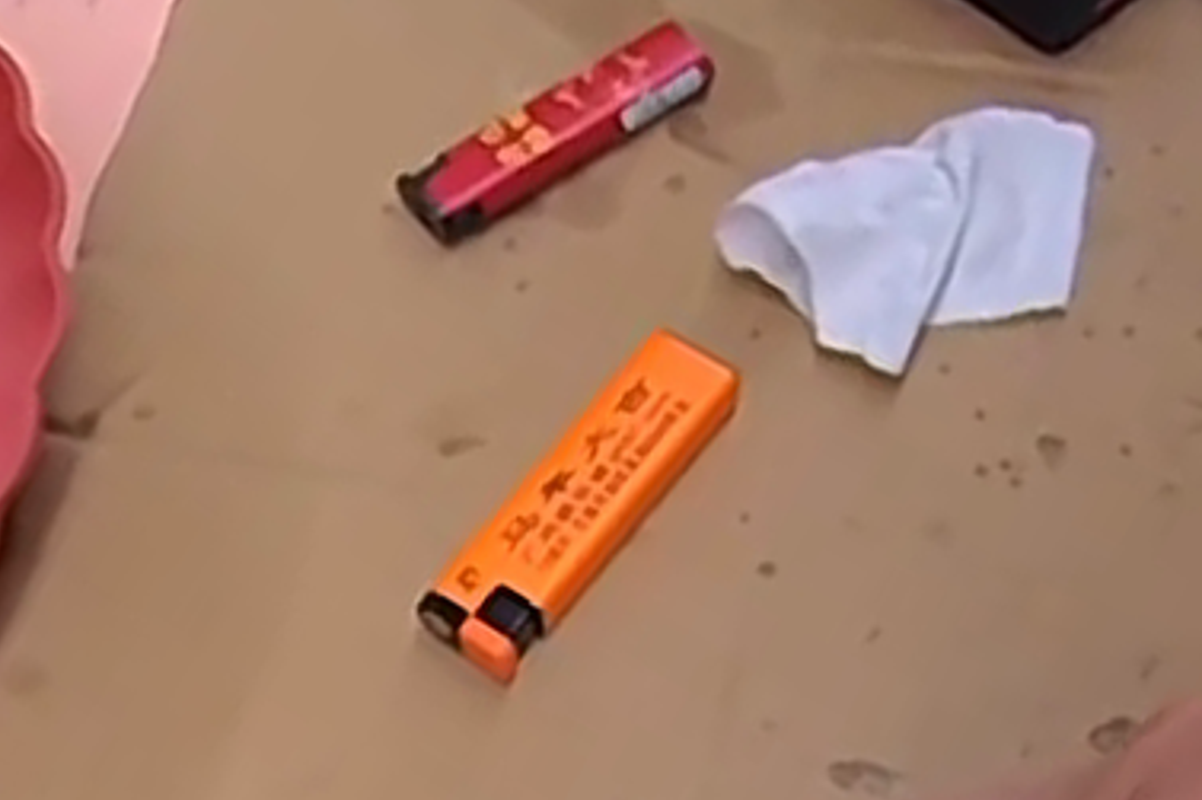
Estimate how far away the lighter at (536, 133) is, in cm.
45.7
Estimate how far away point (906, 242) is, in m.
0.426
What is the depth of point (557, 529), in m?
0.406
